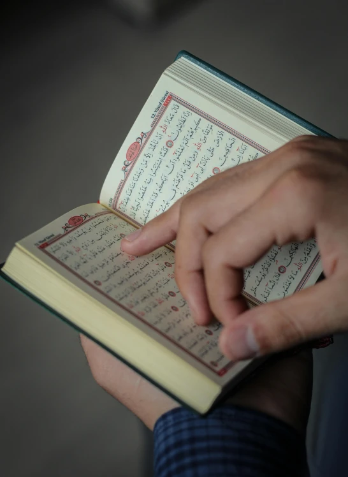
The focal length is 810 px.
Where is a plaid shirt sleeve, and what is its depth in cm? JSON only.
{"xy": [227, 445], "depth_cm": 46.4}
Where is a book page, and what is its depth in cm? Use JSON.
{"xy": [187, 162], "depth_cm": 53.8}
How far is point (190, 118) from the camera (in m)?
0.540
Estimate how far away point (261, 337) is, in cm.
42.4
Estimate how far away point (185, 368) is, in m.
0.440
